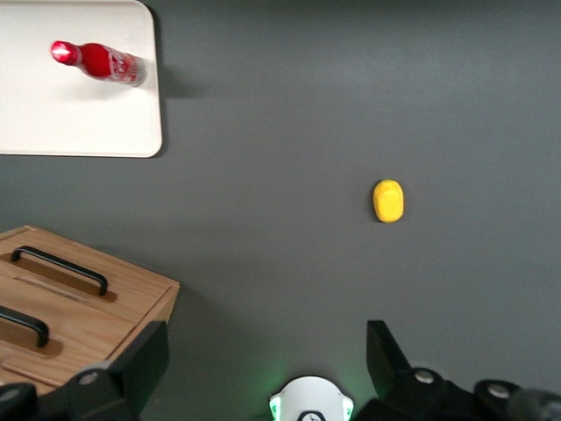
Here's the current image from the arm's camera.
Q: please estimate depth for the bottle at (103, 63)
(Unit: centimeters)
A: 48.3 cm from the camera.
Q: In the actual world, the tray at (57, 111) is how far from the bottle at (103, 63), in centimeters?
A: Approximately 21.8 cm.
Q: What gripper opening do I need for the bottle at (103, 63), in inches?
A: Roughly 1.9 in.
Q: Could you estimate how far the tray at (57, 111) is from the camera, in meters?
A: It's about 0.625 m away.
